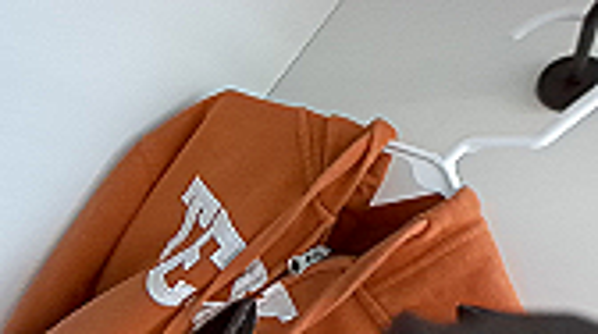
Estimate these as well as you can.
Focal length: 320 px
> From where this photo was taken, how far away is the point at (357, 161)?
I'd estimate 22.7 cm.
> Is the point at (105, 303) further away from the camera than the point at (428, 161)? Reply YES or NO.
YES
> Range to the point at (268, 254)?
Approximately 24.5 cm.
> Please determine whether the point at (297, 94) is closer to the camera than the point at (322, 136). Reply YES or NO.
NO
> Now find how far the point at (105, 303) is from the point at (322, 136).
Best guess: 23.5 cm.
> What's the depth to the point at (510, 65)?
26.6 cm from the camera.
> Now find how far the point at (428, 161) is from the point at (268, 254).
Looks like 13.4 cm.
